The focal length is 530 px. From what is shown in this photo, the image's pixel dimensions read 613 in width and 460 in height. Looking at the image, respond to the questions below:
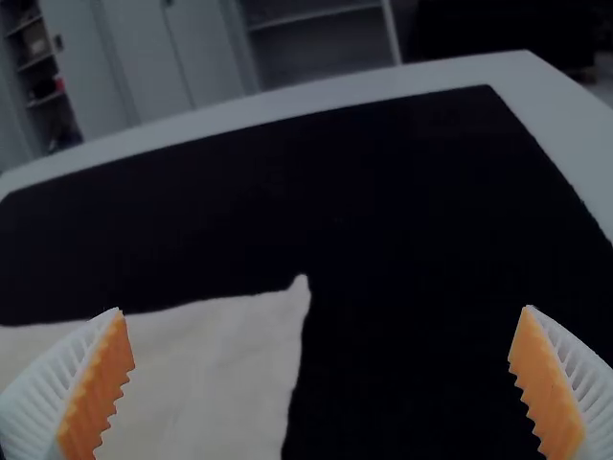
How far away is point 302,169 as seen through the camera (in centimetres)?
67.2

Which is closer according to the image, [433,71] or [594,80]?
[433,71]

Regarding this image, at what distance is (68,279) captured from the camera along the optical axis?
569mm

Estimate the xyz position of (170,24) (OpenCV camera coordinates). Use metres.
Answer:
(-1.002, -1.504, 3.296)

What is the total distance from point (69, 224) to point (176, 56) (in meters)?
3.057

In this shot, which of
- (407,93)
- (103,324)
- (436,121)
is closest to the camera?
(103,324)

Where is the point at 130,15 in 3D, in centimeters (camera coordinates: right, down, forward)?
(-131.0, -160.6, 326.6)

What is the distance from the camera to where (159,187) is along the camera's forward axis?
739 mm

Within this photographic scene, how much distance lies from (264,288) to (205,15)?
10.679ft

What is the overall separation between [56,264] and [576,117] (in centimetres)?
75.0

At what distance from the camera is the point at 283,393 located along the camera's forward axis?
356 millimetres

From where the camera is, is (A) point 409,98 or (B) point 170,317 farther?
(A) point 409,98

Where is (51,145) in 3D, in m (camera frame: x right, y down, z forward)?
(-2.317, -0.836, 4.075)

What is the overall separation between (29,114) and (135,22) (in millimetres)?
1377

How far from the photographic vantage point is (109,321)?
116 mm

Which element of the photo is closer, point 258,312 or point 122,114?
point 258,312

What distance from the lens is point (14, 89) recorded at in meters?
3.606

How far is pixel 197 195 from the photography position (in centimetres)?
67.8

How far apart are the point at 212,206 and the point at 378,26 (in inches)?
129.33

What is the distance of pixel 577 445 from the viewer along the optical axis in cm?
8.2

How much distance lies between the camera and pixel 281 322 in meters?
0.423

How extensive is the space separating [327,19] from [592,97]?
313.5 centimetres

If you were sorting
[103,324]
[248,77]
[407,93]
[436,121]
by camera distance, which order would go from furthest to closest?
[248,77] → [407,93] → [436,121] → [103,324]
